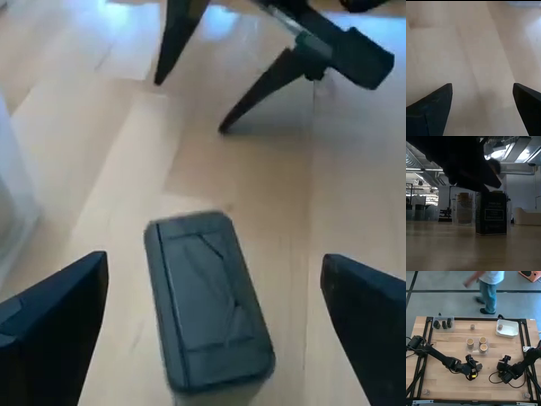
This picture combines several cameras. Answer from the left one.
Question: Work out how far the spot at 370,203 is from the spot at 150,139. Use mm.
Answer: Close to 155 millimeters.

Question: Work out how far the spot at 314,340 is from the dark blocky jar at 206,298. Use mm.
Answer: Close to 104 millimeters.

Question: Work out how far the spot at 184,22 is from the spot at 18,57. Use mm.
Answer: Close to 189 millimeters.

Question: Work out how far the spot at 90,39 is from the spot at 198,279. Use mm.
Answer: Close to 326 millimeters.

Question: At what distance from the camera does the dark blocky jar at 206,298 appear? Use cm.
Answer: The camera is 10.7 centimeters from the dark blocky jar at 206,298.

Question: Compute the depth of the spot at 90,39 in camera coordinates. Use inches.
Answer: 14.0 inches.

